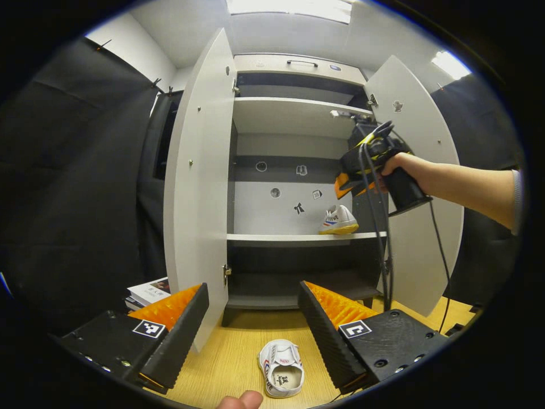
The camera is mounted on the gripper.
How far does the camera sit from the shoe cabinet near 294,113?
Answer: Its depth is about 54.0 cm.
dist the shoe cabinet near 294,113 to the spot at pixel 190,271?
Answer: About 58.8 cm apart.
I wonder if the spot at pixel 345,222 is further away from the camera than the spot at pixel 377,321. (yes/no)
Answer: Yes.
How far does the spot at pixel 321,322 lie from the point of view of this shot?
Answer: 8.8 cm.
In this image, which is closer: the spot at pixel 136,197 or the spot at pixel 238,285?
Answer: The spot at pixel 238,285.
